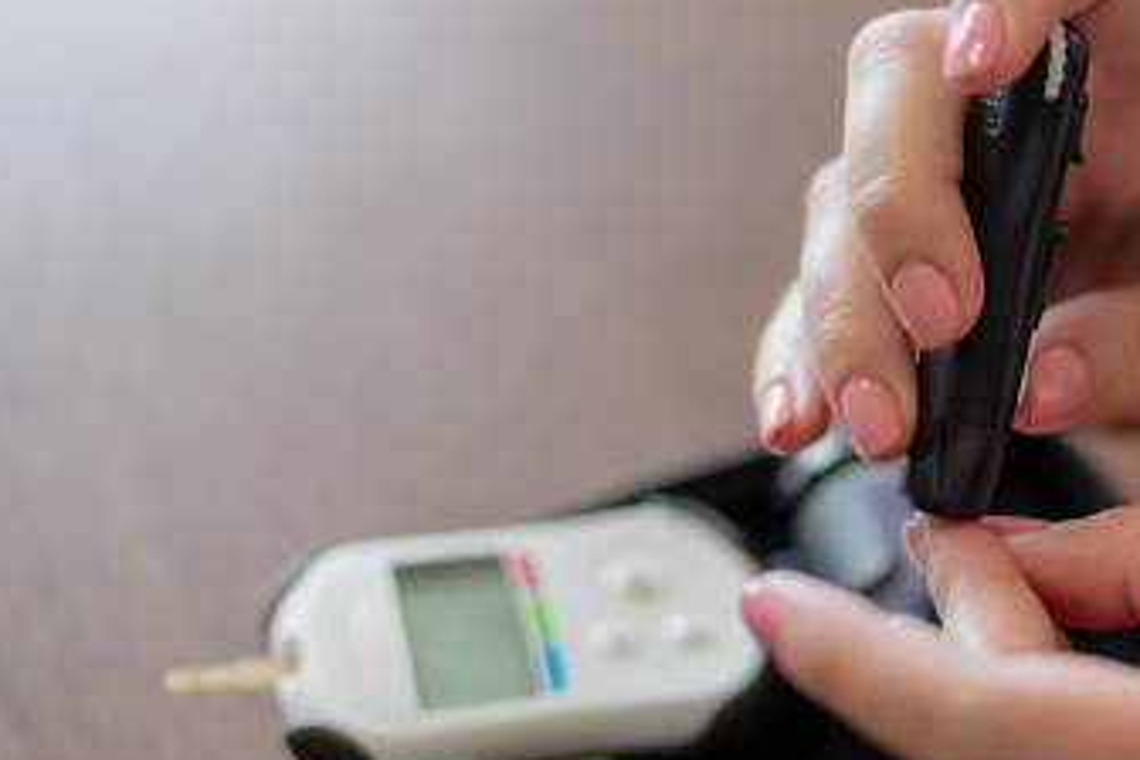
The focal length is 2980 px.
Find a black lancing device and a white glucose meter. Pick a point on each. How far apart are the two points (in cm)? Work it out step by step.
Black lancing device: pixel (1009, 276), depth ≈ 53.8 cm
White glucose meter: pixel (510, 646), depth ≈ 58.9 cm
Gap across the image ≈ 12.1 cm
Depth gap = 58.9 - 53.8 = 5.1 cm
Total distance = √(gap across the image² + depth gap²) = √(12.1² + 5.1²) = 13.1 cm
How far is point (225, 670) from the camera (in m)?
0.598
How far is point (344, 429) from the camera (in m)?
0.655
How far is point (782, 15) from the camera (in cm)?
77.0
